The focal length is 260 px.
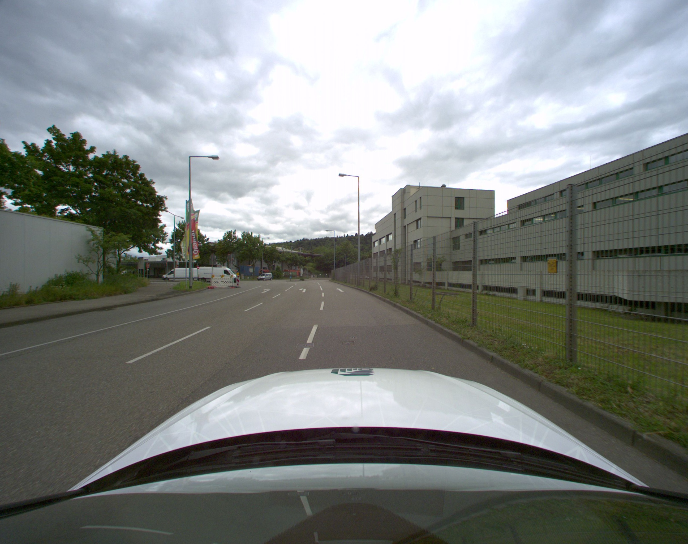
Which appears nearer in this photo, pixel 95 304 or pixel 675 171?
pixel 675 171

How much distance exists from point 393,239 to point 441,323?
52.3 metres

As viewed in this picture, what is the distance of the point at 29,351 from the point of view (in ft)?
18.1

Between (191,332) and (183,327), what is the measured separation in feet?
3.42

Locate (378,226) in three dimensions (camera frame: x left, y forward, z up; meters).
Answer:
(-8.47, 73.30, 12.26)

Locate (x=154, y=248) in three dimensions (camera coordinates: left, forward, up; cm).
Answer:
(2406, 3181, 269)

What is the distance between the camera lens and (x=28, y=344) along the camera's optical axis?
235 inches

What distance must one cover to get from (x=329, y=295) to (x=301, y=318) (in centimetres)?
903

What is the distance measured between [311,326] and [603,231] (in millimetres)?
25764

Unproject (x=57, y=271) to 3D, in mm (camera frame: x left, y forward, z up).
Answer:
(17203, 15210, -78)

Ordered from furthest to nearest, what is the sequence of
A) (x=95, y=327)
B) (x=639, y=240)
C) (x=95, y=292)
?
(x=639, y=240) > (x=95, y=292) > (x=95, y=327)

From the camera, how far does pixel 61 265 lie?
15.4 metres

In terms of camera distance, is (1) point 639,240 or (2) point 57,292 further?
(1) point 639,240

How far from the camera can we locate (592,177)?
3258 millimetres

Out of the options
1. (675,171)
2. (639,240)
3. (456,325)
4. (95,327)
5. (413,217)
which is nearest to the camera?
(675,171)

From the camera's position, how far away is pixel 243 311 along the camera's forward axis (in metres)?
10.5

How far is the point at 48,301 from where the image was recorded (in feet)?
40.2

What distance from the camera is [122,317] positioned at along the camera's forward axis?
9555 mm

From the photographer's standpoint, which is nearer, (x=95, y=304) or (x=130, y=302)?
(x=95, y=304)

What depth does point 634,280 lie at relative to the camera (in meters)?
13.1

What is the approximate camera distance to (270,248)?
75.7m

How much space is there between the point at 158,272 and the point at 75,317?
64130 millimetres

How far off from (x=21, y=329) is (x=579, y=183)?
45.5 ft
